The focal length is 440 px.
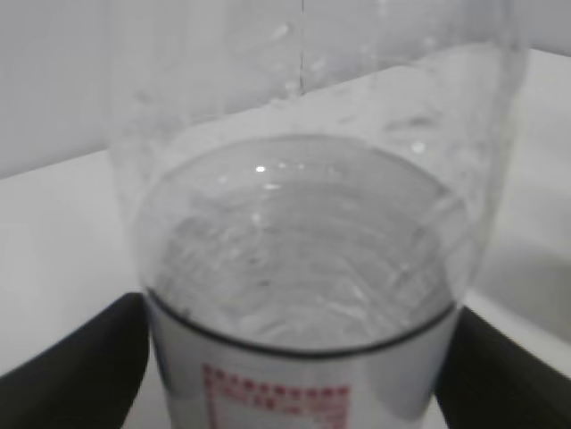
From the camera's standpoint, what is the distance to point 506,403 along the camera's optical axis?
0.274ft

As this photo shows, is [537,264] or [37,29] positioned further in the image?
[37,29]

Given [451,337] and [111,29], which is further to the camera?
[111,29]

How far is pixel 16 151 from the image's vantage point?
33.2cm

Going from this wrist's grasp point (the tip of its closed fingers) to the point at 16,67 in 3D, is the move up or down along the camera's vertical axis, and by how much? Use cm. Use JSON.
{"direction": "up", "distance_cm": 12.4}

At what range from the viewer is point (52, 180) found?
313 millimetres

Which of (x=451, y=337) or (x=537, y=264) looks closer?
(x=451, y=337)

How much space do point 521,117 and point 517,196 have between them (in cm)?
15.4

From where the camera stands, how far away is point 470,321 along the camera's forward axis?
10.3cm

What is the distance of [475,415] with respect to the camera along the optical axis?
0.095 m

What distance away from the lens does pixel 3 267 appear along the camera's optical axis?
0.775 feet

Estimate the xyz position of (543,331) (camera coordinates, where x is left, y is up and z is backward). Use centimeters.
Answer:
(-11.9, -6.0, -20.4)

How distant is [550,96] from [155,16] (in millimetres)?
407

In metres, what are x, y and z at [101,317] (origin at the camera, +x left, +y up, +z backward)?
(0.042, -0.027, -0.101)

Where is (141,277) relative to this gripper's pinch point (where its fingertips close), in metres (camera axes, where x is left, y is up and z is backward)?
(0.078, -0.009, -0.110)

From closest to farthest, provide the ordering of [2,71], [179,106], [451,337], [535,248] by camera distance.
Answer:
1. [451,337]
2. [535,248]
3. [2,71]
4. [179,106]

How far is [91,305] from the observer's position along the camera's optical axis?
0.215 meters

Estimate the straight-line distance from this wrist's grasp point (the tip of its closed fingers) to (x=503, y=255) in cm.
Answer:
17.8

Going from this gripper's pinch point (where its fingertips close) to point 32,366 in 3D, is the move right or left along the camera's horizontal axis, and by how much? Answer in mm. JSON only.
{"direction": "left", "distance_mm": 49}

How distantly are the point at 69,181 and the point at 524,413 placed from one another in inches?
12.12

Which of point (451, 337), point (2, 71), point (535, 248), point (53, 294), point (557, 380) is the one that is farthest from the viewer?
point (2, 71)

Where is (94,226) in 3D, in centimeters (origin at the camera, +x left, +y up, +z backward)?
(11.6, -1.6, -26.8)

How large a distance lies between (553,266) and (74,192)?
29.8 centimetres

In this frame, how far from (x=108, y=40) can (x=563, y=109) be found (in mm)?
426

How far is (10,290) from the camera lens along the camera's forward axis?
222 millimetres

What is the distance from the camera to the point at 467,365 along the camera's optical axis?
0.323 feet

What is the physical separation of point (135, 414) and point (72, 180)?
0.645ft
